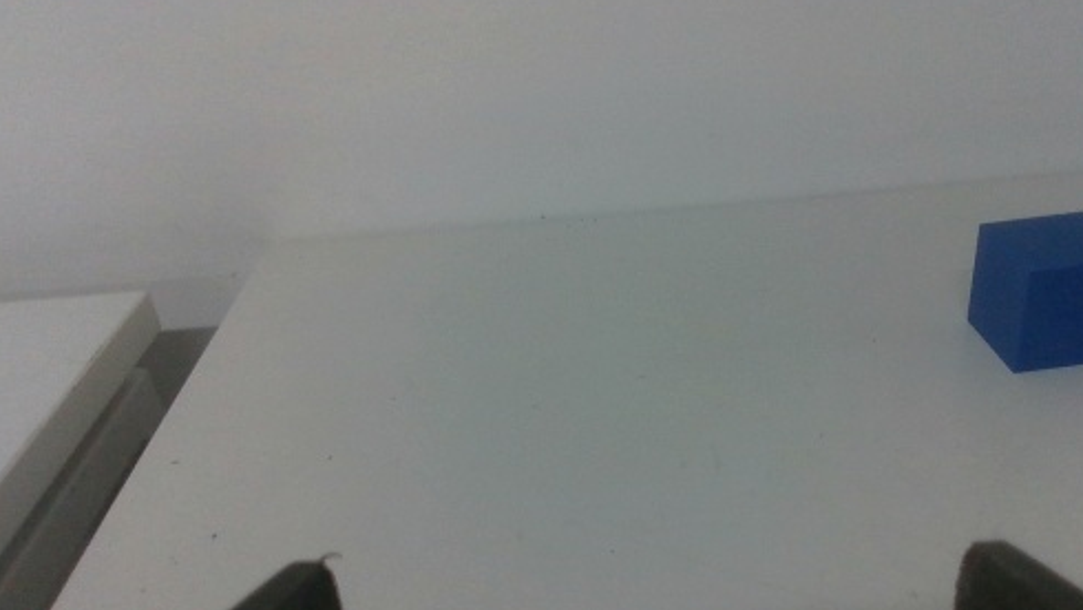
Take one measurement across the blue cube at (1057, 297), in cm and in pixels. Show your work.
Actual size ≈ 6.5 cm
Opposite edges: (1047, 218), (1066, 364)
Apparent size = √((1066 - 1047)² + (364 - 218)²) = 147 px
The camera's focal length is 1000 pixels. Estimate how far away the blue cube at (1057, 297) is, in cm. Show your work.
Depth = focal length · actual size / apparent size = 1000 · 6.5 / 147 = 44.2 cm
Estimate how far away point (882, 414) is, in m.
0.418
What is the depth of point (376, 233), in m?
0.611
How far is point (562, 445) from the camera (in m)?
0.414
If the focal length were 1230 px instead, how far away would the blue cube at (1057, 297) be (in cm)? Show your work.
Depth = focal length · actual size / apparent size = 1230 · 6.5 / 147 = 54.4 cm
